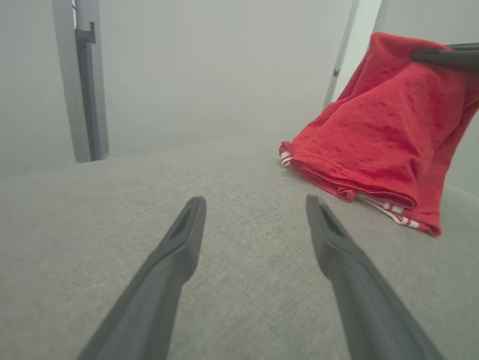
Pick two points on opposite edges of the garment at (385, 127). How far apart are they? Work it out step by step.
Physical span ≈ 19.5 cm
Endpoints: (358, 195), (422, 40)
Apparent span = √((422 - 358)² + (195 - 40)²) = 168 px
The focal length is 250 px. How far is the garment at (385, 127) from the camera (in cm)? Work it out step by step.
Depth = focal length · physical span / apparent span = 250 · 19.5 / 168 = 29.0 cm
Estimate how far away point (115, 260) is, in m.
0.148
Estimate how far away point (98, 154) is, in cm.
54.3
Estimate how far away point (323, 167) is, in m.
0.287
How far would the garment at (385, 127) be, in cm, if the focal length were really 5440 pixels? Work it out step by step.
Depth = focal length · physical span / apparent span = 5440 · 19.5 / 168 = 631.4 cm
